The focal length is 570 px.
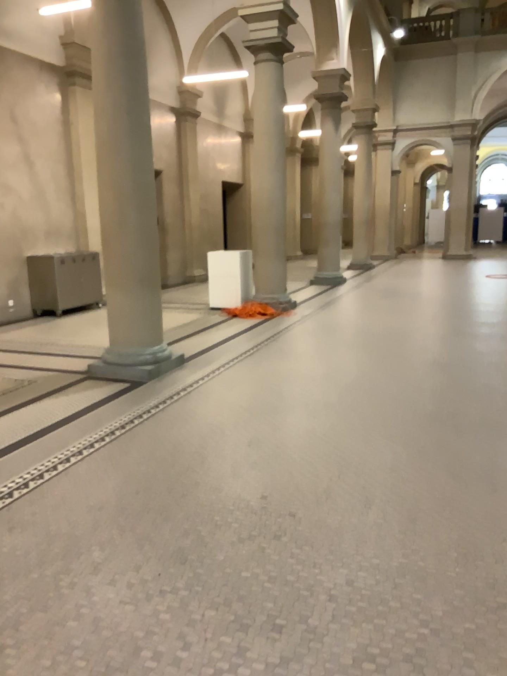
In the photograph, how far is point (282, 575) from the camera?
2.43 metres

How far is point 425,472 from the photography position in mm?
3377

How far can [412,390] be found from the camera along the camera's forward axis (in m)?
4.92

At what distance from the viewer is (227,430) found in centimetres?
417

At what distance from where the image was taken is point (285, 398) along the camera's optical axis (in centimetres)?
486

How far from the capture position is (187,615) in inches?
86.5

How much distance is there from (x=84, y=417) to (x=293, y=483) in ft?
6.44

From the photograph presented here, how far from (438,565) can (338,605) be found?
1.75 ft

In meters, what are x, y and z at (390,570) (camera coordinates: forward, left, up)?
(2.45, -0.60, -1.03)

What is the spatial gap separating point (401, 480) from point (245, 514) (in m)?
0.96

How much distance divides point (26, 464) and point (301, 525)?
1.85m

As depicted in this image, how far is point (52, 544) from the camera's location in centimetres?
271

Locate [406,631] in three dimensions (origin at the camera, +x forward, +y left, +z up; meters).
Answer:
(2.09, -0.57, -1.11)

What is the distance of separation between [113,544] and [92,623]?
54cm

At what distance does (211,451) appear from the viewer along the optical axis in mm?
3795

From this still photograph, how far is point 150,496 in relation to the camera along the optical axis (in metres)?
3.17

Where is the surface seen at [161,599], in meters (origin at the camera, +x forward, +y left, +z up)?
(2.29, 0.37, -1.09)
